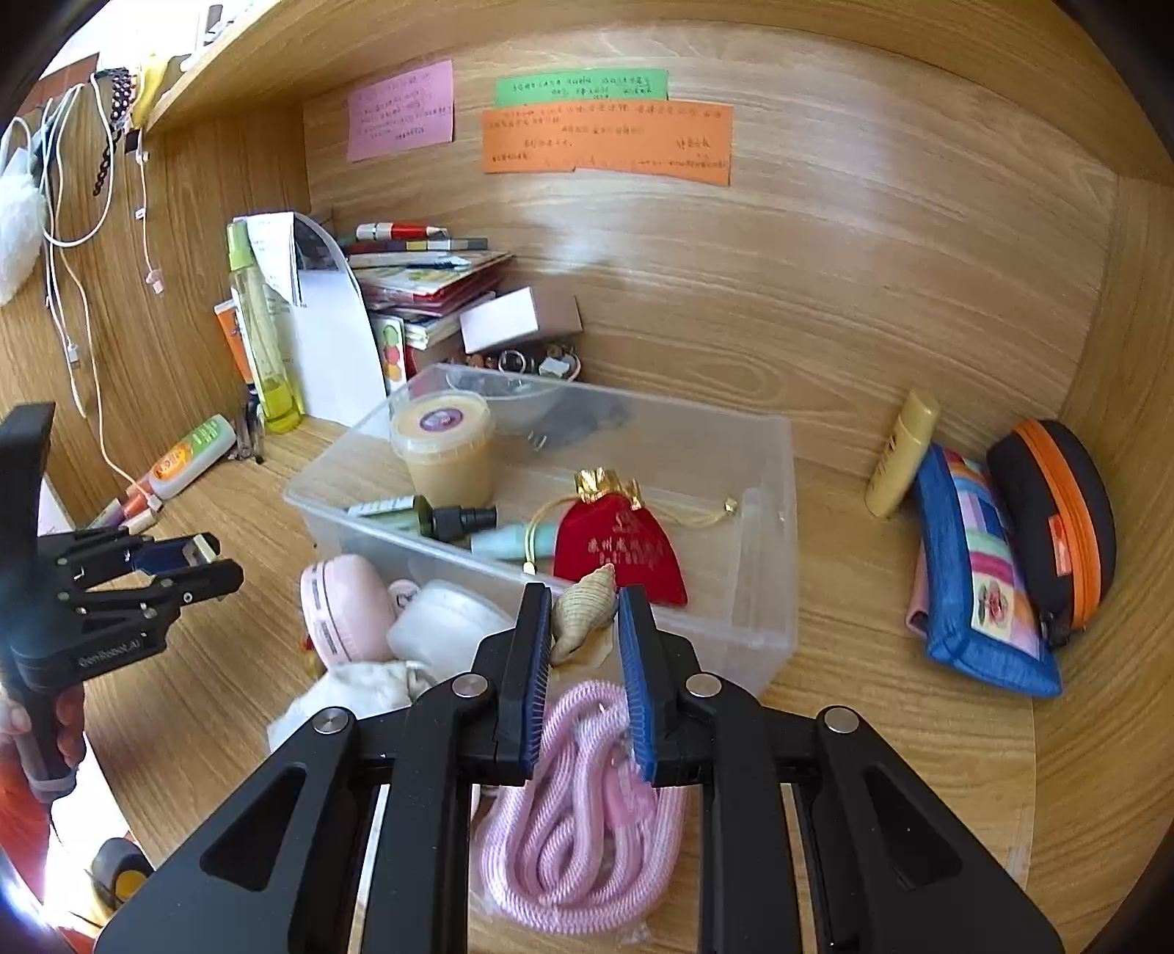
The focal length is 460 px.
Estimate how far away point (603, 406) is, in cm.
29.1
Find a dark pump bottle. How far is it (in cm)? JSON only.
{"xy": [441, 518], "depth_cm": 25.3}
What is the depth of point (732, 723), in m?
0.068
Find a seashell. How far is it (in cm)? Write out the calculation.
Pixel: (584, 611)
Endpoints: (563, 593), (595, 631)
Span in pixels = √((595 − 563)² + (631 − 593)²) = 50 px
True span ≈ 1.4 cm
Distance from the camera = focal length × true span ÷ span in pixels = 460 × 1.4 ÷ 50 = 12.9 cm
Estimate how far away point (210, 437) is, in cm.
33.3
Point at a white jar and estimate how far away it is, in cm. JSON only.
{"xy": [448, 624], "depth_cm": 17.1}
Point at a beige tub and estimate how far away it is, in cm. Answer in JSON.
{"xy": [442, 448], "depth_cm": 25.5}
